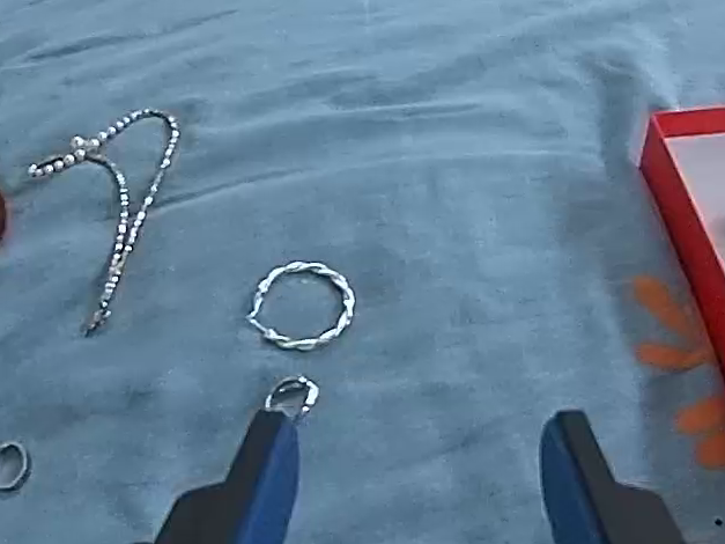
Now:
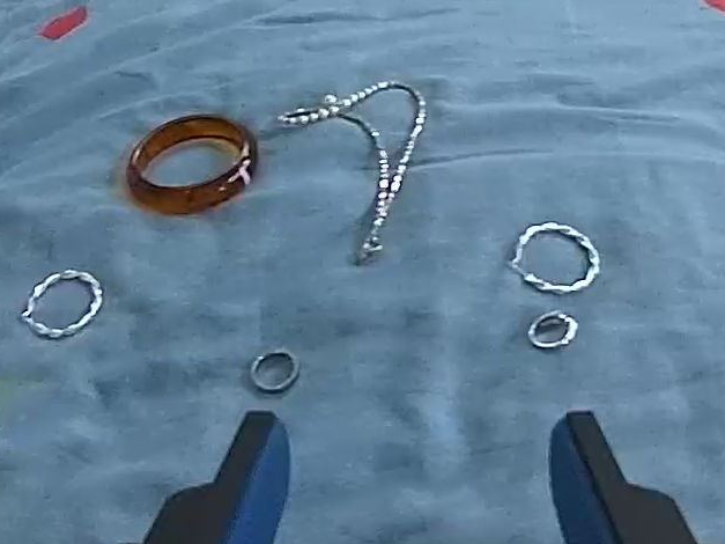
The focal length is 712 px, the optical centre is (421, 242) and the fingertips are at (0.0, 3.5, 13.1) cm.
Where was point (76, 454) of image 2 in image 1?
out of view
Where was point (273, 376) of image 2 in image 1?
[6, 472]
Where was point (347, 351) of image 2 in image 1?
[73, 440]
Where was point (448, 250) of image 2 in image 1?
[179, 310]
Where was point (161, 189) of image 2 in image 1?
out of view
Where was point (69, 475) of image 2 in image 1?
out of view
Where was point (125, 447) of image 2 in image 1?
out of view
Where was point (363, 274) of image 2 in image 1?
[92, 348]
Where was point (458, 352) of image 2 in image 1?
[185, 433]
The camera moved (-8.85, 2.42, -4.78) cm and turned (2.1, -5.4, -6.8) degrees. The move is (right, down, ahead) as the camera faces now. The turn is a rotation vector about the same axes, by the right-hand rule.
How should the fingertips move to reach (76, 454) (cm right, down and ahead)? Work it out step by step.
Same point in image 1: out of view, so can't triangulate
Depth ≈ 26.5 cm
Right of the camera ≈ -14.5 cm
Down from the camera ≈ 8.9 cm
From the fingertips = (right, down, depth) − fingertips = (-14.5, 8.9, 26.5) − (0.0, 3.5, 13.1) = (-14.5, 5.4, 13.4) cm
Between the fingers? no
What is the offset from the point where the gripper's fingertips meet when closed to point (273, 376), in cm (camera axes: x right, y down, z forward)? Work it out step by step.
Same point in image 1: (6, 472)
Lens distortion: too large to triangulate
Depth ≈ 29.6 cm
Right of the camera ≈ -6.3 cm
Down from the camera ≈ 5.7 cm
From the fingertips = (right, down, depth) − fingertips = (-6.3, 5.7, 29.6) − (0.0, 3.5, 13.1) = (-6.3, 2.2, 16.5) cm
Between the fingers? no
